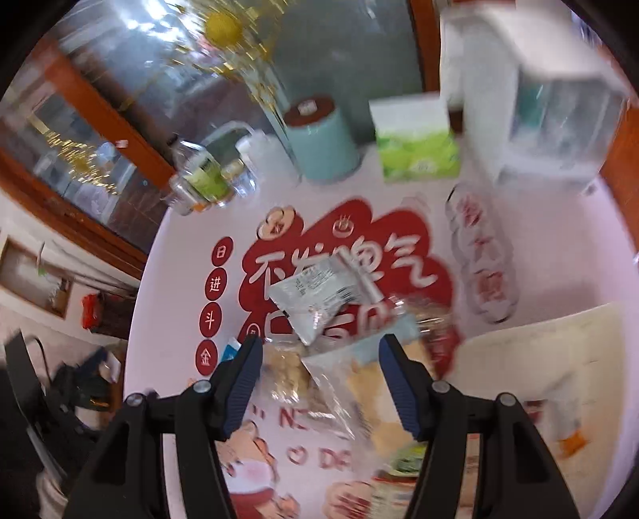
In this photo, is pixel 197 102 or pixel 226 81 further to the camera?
pixel 197 102

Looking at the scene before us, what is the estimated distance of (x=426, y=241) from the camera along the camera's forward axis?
0.32 meters

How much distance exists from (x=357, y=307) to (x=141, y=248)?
3.711 feet

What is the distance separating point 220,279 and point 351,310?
9.64 inches

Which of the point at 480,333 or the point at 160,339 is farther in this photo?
the point at 160,339

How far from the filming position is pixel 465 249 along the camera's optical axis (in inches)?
11.48

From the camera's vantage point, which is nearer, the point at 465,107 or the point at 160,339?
the point at 465,107

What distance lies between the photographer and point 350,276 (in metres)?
0.33

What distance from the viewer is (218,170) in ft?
1.45

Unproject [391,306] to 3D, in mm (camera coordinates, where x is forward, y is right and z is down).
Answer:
(300, 91, 40)

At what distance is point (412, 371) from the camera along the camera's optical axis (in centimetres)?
8.5

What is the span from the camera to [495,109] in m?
0.19

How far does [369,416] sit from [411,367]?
0.15 metres

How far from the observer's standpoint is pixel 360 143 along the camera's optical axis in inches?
16.99

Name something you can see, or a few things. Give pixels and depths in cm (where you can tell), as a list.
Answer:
- clear snack bags (319, 383)
- blue snack (231, 347)
- silver packet (315, 300): 28.9 cm
- cream tray (531, 359)
- glass jug (271, 159)
- clear stacked container (483, 255)

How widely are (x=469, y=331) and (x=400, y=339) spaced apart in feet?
0.33

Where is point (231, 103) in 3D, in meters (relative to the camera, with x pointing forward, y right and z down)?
(0.362, -0.171, -0.329)

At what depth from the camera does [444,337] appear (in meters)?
0.25
